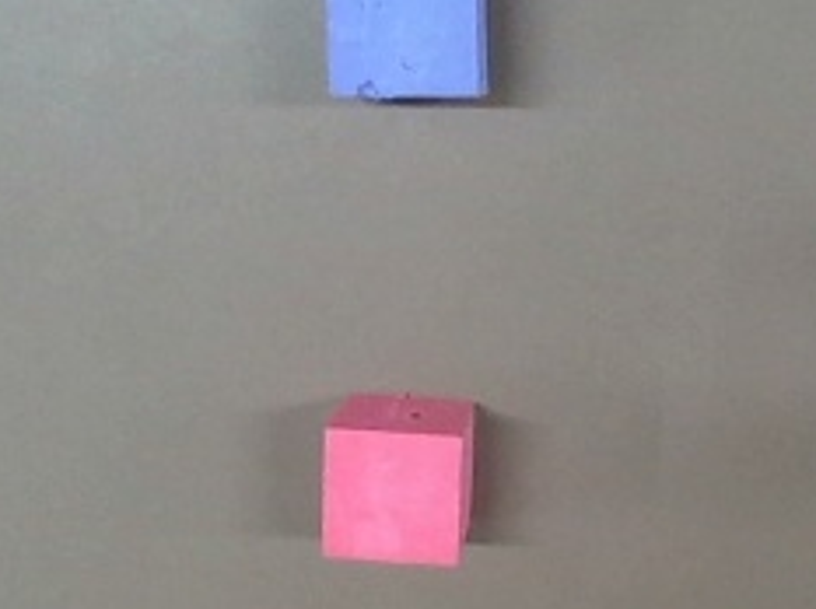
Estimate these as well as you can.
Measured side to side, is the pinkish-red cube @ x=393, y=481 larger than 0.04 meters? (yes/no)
yes
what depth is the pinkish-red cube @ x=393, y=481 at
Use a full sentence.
The range from the camera to the pinkish-red cube @ x=393, y=481 is 0.585 meters.
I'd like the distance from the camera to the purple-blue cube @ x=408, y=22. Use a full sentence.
The purple-blue cube @ x=408, y=22 appears at a camera distance of 0.550 meters.
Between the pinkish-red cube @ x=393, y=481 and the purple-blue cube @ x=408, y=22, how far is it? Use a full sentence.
As the crow flies, the purple-blue cube @ x=408, y=22 to the pinkish-red cube @ x=393, y=481 is 0.193 meters.
